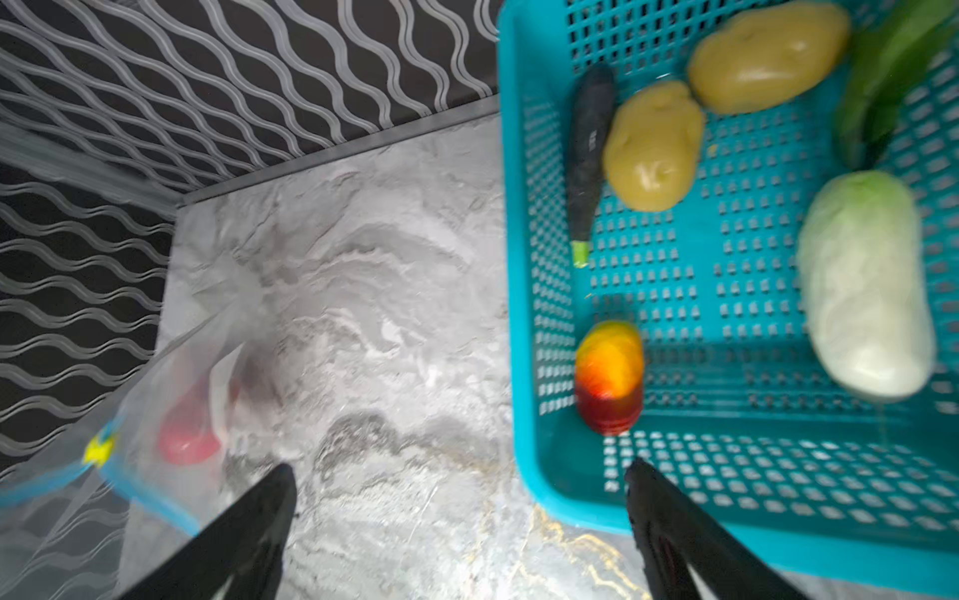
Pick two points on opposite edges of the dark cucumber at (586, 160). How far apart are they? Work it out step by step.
Physical size ≈ 16.5 cm
Opposite edges: (574, 265), (599, 63)
Apparent size = √((599 − 574)² + (265 − 63)²) = 204 px
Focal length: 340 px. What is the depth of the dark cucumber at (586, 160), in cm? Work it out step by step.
Depth = focal length × physical size ÷ apparent size = 340 × 16.5 ÷ 204 = 27.5 cm
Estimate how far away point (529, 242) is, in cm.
22.9
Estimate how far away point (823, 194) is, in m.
0.22
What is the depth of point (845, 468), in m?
0.19
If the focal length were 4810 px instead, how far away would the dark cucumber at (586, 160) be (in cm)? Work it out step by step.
Depth = focal length × physical size ÷ apparent size = 4810 × 16.5 ÷ 204 = 389.0 cm
